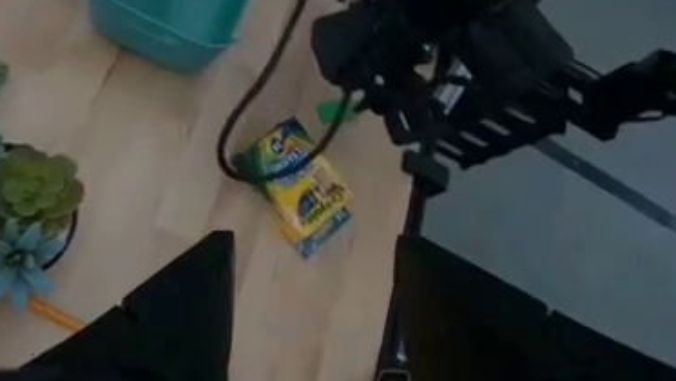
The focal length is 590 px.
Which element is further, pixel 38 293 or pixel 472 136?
pixel 472 136

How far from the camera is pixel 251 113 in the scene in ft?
1.89

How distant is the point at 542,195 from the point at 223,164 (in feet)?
5.85

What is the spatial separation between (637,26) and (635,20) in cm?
2.6

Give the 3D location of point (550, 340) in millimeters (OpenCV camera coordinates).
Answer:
(24, 17, 71)

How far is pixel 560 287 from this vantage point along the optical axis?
2042mm

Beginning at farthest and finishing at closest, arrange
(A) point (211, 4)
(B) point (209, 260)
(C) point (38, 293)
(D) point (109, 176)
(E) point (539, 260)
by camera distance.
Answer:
(E) point (539, 260)
(A) point (211, 4)
(D) point (109, 176)
(C) point (38, 293)
(B) point (209, 260)

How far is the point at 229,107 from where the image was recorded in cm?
56.6

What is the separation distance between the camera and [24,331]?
42.2 cm

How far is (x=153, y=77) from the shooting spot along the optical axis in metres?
0.53

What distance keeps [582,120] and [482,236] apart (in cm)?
114.0

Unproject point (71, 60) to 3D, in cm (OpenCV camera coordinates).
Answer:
(-23.9, -11.6, 49.8)

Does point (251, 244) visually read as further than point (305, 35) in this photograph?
No

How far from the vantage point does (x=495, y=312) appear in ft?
0.25

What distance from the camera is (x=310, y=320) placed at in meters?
0.55

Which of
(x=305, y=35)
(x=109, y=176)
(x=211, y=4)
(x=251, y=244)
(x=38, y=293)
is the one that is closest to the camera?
(x=38, y=293)

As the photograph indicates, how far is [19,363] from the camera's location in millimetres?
415

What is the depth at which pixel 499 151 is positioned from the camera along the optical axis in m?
0.89

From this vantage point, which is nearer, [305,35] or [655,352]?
[305,35]

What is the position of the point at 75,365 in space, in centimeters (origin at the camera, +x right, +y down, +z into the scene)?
(-2.7, 1.8, 5.8)

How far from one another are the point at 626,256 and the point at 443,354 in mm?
2403

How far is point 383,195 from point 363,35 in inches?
7.59

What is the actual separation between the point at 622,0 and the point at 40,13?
281.8 cm
